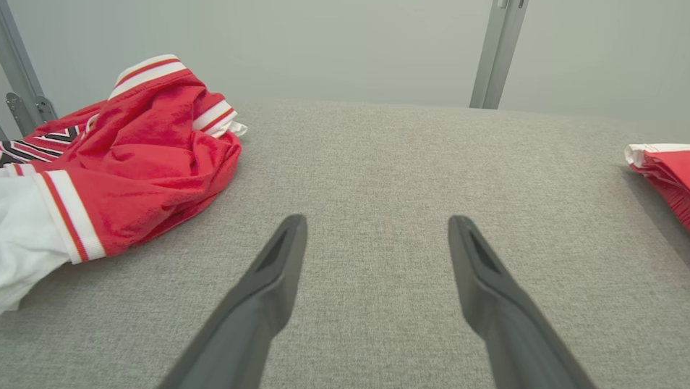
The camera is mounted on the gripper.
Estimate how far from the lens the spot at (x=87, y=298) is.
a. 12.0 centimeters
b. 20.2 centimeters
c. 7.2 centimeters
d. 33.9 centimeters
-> b
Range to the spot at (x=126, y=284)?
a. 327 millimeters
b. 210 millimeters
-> b
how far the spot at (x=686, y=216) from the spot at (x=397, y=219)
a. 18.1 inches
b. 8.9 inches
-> b
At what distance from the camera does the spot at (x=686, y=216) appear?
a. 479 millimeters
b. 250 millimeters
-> b
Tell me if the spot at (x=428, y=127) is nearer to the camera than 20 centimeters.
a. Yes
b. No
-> b
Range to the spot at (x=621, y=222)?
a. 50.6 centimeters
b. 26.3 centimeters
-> b
